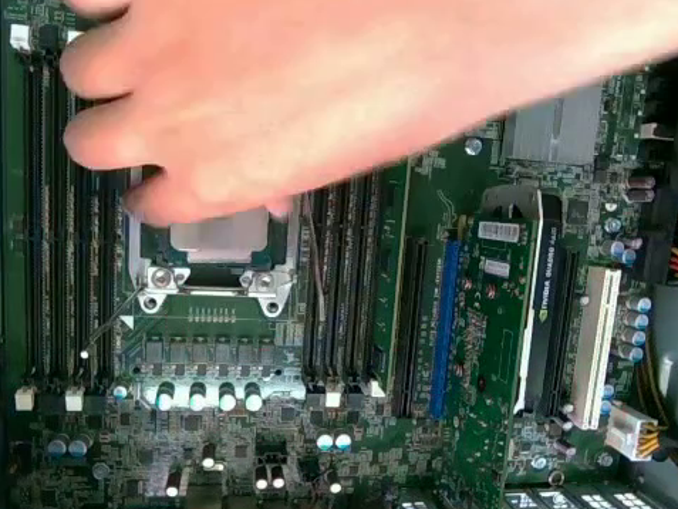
<question>What's the camera's distance to pixel (x=560, y=142)? Use millimeters. Number only.</question>
<answer>280</answer>
<question>What's the camera's distance to pixel (x=499, y=147)? Use millimeters. Number only.</question>
<answer>283</answer>
<question>What's the camera's distance to pixel (x=540, y=184)? Use millimeters. Number only.</question>
<answer>289</answer>
<question>What's the camera's distance to pixel (x=501, y=135)? Use millimeters. Number only.</question>
<answer>282</answer>
<question>What's the camera's distance to pixel (x=626, y=243)? Use millimeters. Number only.</question>
<answer>296</answer>
<question>What's the camera's distance to pixel (x=33, y=74)? Use millimeters. Number only.</question>
<answer>233</answer>
